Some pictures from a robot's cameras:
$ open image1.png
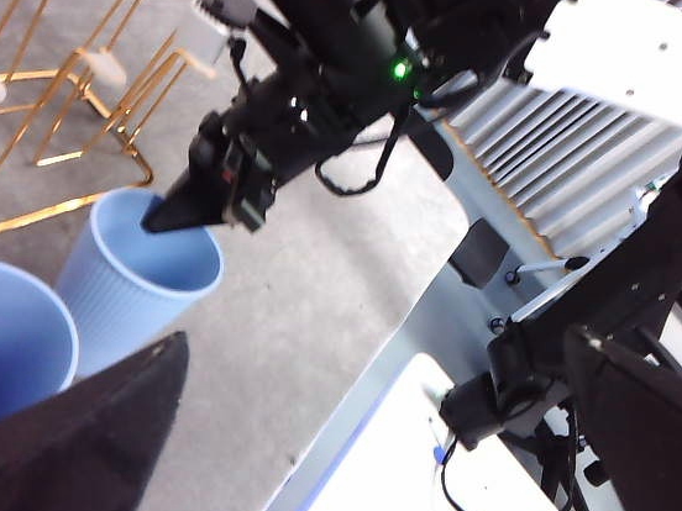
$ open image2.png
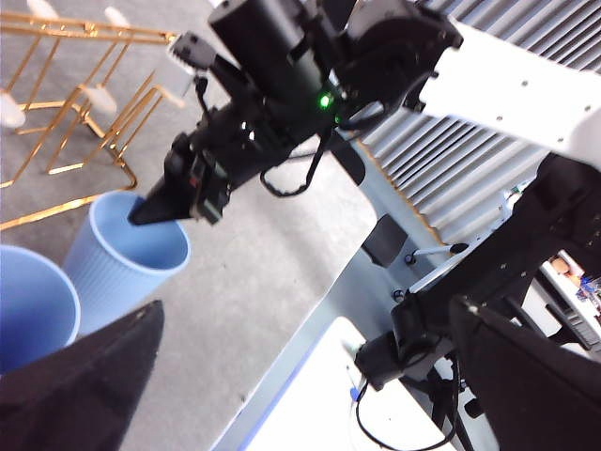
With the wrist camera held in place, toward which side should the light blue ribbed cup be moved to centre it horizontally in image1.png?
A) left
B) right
B) right
